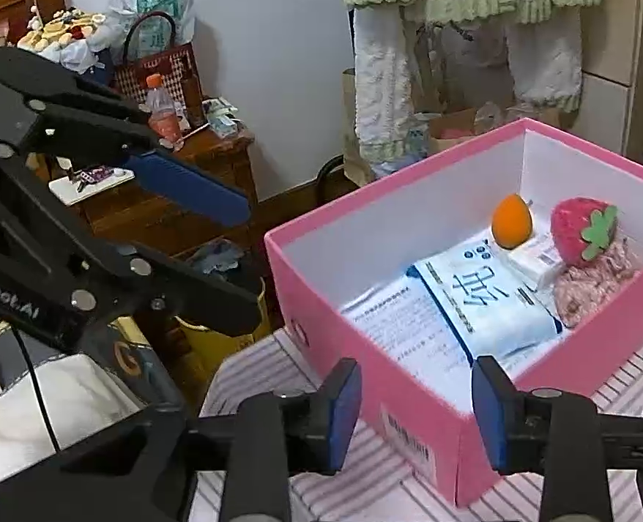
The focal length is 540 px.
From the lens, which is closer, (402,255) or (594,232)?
(594,232)

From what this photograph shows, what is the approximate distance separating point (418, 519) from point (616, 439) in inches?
10.65

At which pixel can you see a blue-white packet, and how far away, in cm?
(489, 310), 42.7 cm

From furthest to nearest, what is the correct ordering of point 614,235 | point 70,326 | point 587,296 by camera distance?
point 614,235, point 587,296, point 70,326

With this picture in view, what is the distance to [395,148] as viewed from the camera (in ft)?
3.632

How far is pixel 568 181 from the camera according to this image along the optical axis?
18.50 inches

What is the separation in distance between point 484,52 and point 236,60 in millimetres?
690

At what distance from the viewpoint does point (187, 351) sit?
131.3 centimetres

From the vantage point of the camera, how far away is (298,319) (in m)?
0.398

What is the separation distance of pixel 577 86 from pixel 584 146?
89.8cm

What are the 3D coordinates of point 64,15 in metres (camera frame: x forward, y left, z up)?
(1.071, 0.618, 0.552)

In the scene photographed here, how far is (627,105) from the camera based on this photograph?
111.5 cm

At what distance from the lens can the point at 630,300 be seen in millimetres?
309

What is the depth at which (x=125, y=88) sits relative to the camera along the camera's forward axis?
1.193m

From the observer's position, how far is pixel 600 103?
1.177 m

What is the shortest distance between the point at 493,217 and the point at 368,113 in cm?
63.4

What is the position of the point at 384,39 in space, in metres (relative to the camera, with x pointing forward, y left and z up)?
(0.976, -0.109, 0.421)

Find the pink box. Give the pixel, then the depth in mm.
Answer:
(394, 402), 305 mm

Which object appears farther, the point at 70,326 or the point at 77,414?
the point at 77,414
